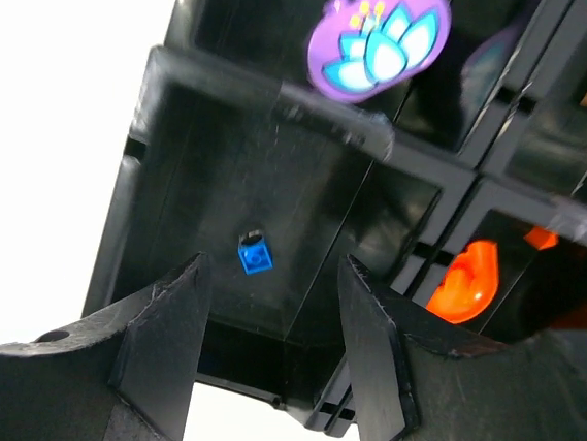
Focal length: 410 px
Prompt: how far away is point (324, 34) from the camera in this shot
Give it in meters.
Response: 0.171 m

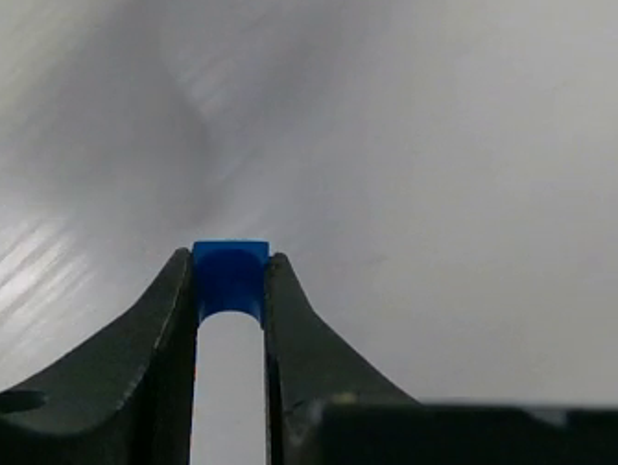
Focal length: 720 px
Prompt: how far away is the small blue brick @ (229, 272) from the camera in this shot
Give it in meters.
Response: 0.145 m

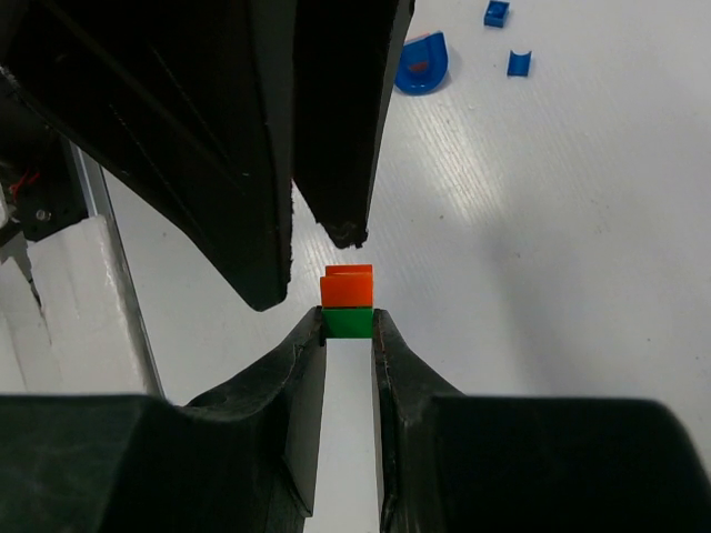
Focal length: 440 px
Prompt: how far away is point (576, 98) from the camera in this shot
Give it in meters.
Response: 0.327 m

